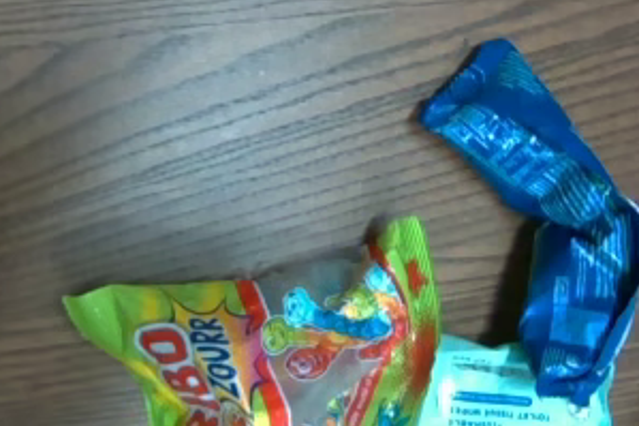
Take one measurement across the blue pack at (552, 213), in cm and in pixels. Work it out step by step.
Physical span ~ 16.3 cm
Edges: (481, 47), (615, 360)
Span in pixels = sqrt((615 - 481)**2 + (360 - 47)**2) = 340 px
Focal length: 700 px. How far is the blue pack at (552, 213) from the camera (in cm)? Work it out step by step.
Distance from the camera = focal length * physical span / span in pixels = 700 * 16.3 / 340 = 33.6 cm
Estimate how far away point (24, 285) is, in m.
0.319
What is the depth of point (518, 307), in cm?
37.1
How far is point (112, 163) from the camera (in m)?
0.320
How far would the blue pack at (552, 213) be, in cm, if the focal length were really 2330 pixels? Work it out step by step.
Distance from the camera = focal length * physical span / span in pixels = 2330 * 16.3 / 340 = 111.7 cm
